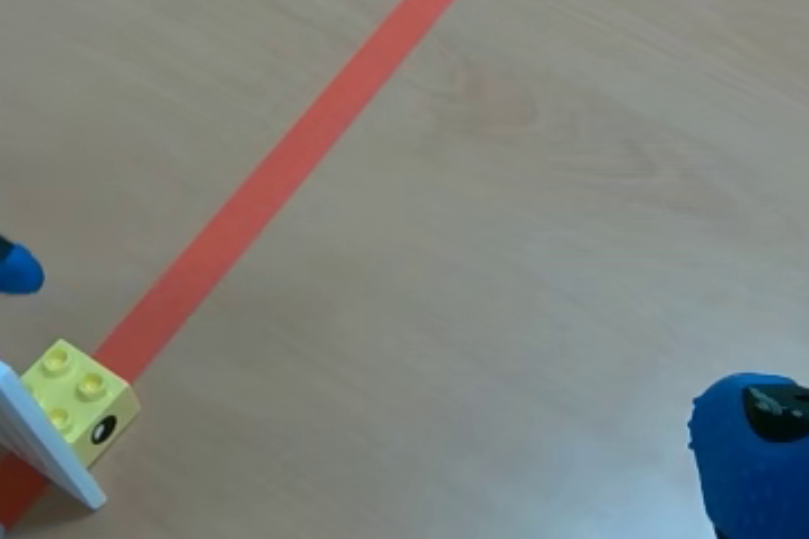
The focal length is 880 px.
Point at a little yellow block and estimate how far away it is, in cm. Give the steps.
Position in the image: (86, 400)
Opposite edges: (41, 359), (117, 435)
Span in pixels = sqrt((117 - 41)^2 + (435 - 359)^2) = 107 px
Real span: about 3.6 cm
Depth = focal length * real span / span in pixels = 880 * 3.6 / 107 = 29.6 cm
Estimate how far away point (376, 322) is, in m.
0.33
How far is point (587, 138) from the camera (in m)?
0.38
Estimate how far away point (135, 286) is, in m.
0.34
